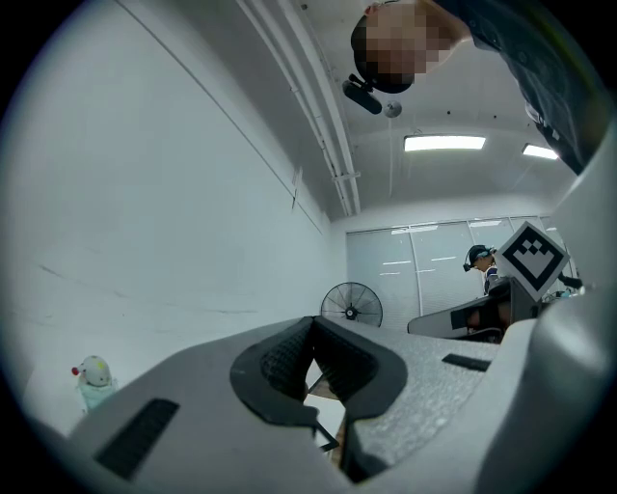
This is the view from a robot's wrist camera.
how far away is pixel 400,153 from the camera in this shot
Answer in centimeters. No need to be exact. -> 213 centimeters
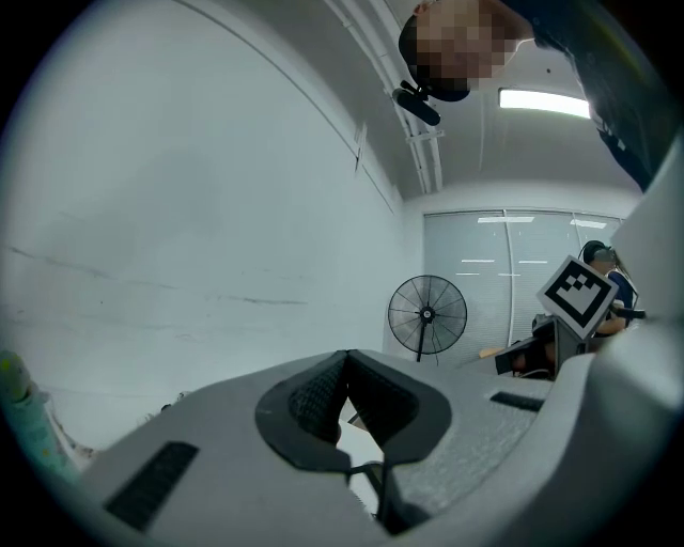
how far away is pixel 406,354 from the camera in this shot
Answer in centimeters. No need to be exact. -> 170 centimeters
